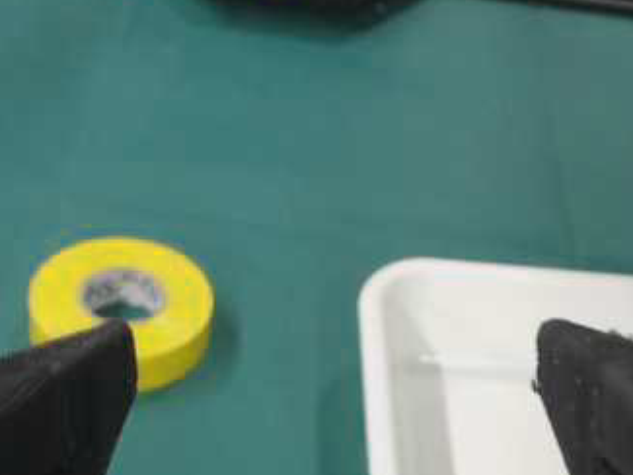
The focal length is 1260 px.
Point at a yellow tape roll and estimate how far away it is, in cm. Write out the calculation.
Position in the image: (135, 281)
Edges: (39, 268), (206, 341)
Apparent span = √((206 - 39)² + (341 - 268)²) = 182 px
Physical span ≈ 7.0 cm
Distance = focal length × physical span / apparent span = 1260 × 7.0 / 182 = 48.5 cm
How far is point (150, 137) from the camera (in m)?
0.62
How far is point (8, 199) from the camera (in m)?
0.56
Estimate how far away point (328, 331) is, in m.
0.54
